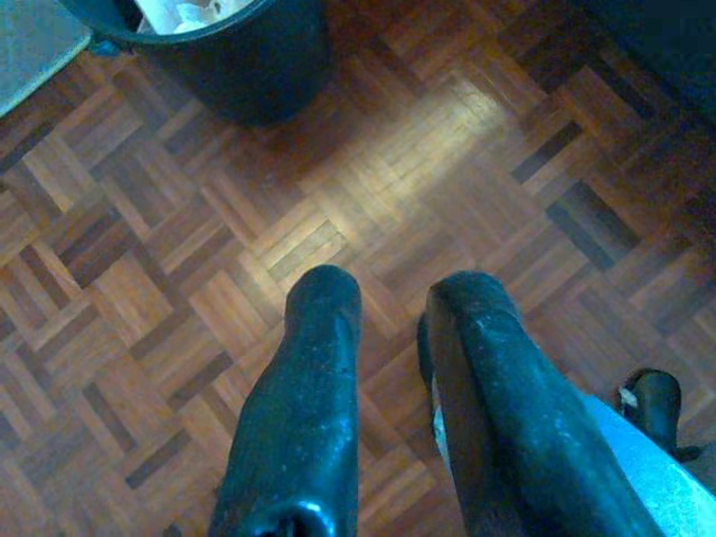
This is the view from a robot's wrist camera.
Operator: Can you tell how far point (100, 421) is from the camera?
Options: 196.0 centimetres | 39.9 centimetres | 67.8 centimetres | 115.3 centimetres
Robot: 67.8 centimetres
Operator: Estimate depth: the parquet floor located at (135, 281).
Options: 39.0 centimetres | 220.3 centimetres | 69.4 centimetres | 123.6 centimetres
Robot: 69.4 centimetres
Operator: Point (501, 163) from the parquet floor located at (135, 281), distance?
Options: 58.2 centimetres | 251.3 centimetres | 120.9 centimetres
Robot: 58.2 centimetres
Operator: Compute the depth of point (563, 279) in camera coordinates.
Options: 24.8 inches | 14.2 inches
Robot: 24.8 inches
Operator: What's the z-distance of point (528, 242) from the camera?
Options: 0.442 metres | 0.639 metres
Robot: 0.639 metres
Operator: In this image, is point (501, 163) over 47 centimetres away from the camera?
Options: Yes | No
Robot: Yes
